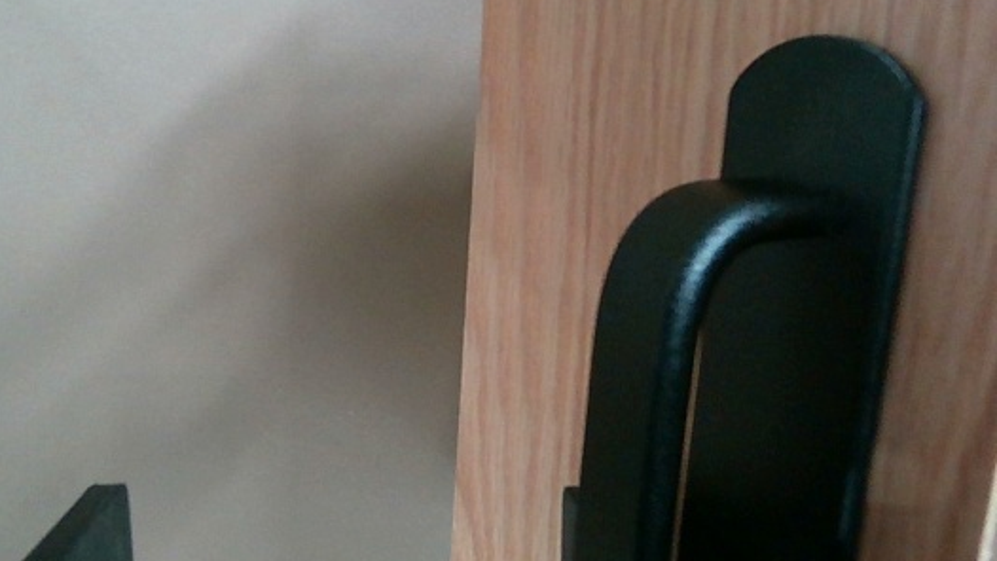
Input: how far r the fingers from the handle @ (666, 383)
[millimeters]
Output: It measures 89 millimeters.
